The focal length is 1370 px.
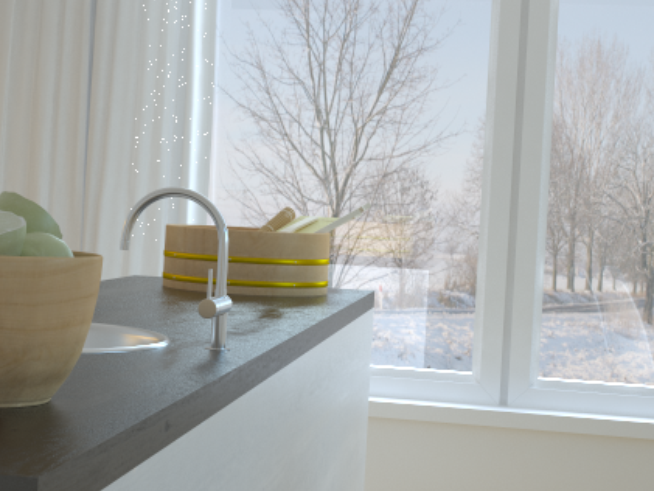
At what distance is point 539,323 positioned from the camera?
14.4 ft

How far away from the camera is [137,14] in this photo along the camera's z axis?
4.38 metres

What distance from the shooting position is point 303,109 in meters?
4.49

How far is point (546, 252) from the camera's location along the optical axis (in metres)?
4.39

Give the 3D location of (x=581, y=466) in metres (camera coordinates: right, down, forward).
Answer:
(0.79, 0.68, 4.30)

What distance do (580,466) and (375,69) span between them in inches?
55.5

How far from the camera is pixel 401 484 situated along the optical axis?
4.37m

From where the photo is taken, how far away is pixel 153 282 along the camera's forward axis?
3192mm

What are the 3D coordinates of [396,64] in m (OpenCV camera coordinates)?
(0.23, -0.59, 4.44)

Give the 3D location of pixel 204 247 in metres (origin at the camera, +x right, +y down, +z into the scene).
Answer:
(-0.27, 0.00, 2.96)

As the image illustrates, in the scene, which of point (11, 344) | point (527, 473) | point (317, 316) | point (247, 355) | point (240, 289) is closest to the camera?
point (11, 344)

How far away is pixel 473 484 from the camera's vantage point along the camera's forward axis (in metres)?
4.35

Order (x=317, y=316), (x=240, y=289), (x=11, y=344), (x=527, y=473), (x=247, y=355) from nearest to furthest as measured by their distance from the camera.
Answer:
(x=11, y=344) → (x=247, y=355) → (x=317, y=316) → (x=240, y=289) → (x=527, y=473)

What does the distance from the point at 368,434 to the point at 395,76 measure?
115 centimetres

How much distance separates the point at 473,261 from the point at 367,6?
2.93 feet

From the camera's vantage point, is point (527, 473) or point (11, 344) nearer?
point (11, 344)

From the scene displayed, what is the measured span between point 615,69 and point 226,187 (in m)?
1.31

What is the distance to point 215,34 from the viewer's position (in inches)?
173

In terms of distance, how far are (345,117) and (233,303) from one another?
189 cm

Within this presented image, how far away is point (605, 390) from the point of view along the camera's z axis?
14.3 ft

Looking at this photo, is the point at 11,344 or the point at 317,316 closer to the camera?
the point at 11,344

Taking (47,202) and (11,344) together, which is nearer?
(11,344)

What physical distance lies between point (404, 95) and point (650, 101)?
0.77 meters
